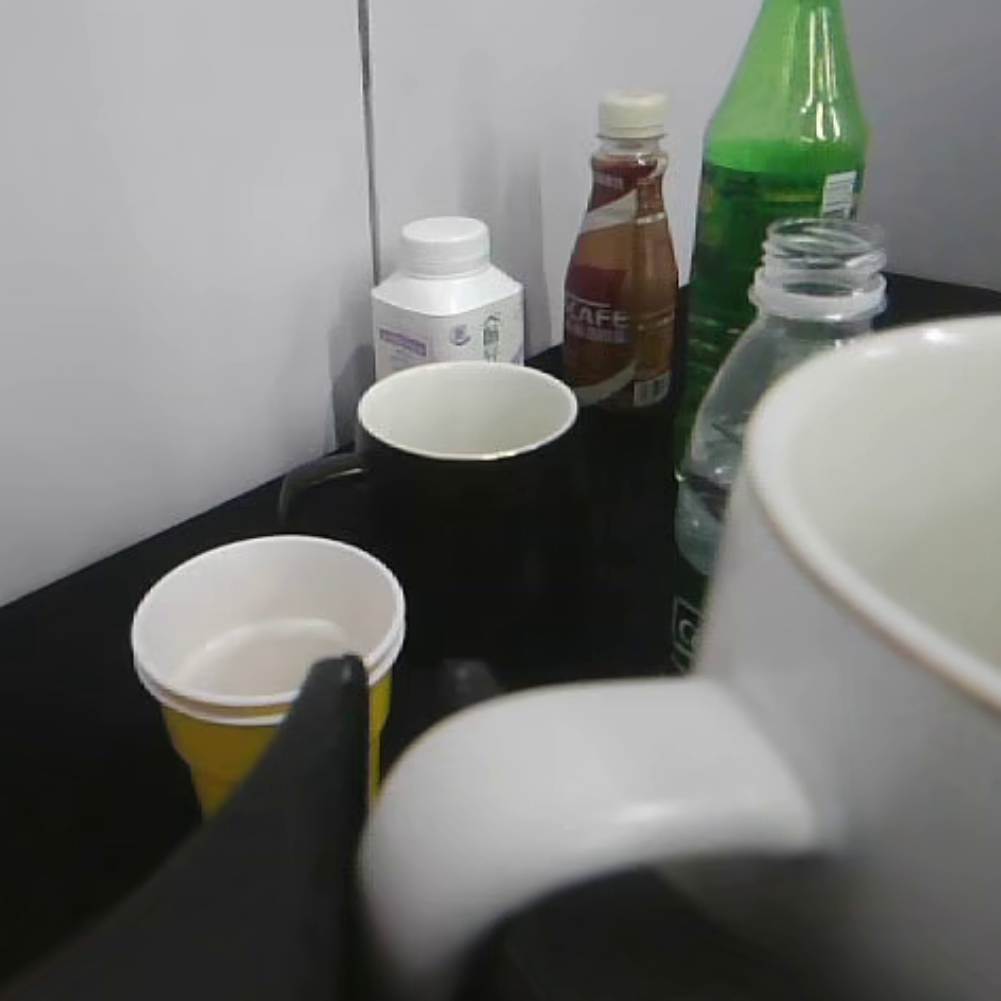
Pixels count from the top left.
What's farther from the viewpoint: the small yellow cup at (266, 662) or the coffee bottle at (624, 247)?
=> The coffee bottle is the more distant one.
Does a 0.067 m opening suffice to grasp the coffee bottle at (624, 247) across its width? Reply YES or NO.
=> YES
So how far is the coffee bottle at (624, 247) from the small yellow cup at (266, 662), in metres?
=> Around 0.286 m.
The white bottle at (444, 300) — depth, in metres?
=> About 0.414 m.
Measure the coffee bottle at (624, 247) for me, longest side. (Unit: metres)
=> About 0.138 m.
